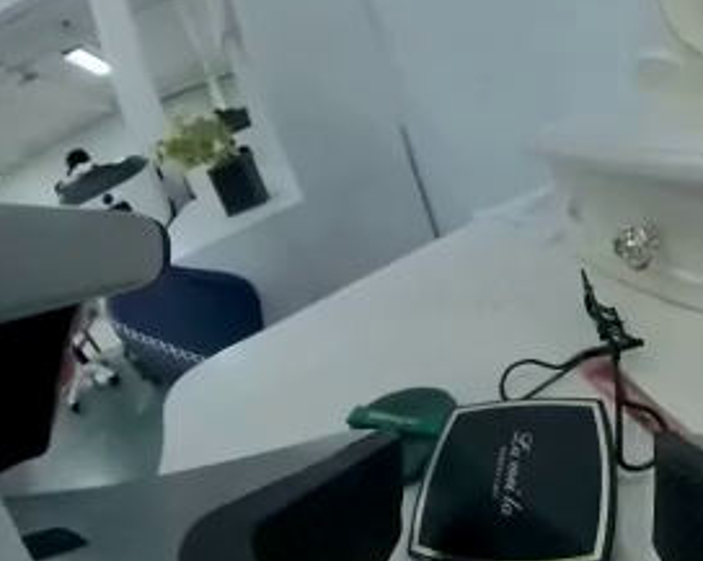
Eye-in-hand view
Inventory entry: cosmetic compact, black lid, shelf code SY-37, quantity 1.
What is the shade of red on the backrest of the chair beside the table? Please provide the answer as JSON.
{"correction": "The backrest of the chair is not red.", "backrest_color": "dark blue"}
So how far away from us is the round green case near (394,412) in this picture, in centimetres?
around 18 cm
Can you tell if pixel (363,236) is closer to the camera than the black compact near (515,489)? Return a boolean.
false
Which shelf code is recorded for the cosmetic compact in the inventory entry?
The recorded shelf code is SY-37.
What's the distance to pixel (345,319) from the camera position, in centimetres?
around 30 cm
nearer the camera? pixel (637,233) or pixel (311,174)
pixel (637,233)
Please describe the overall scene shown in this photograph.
The photograph shows a tilted view of a white tabletop holding several small items, including a dark case with light lettering, a green object and a thin black cord. Parts of a gripper are visible along the edges of the picture. Beyond the table are a chair, a potted plant and a bright room with white walls.
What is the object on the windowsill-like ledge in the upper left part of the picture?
It is a leafy plant in a dark pot.
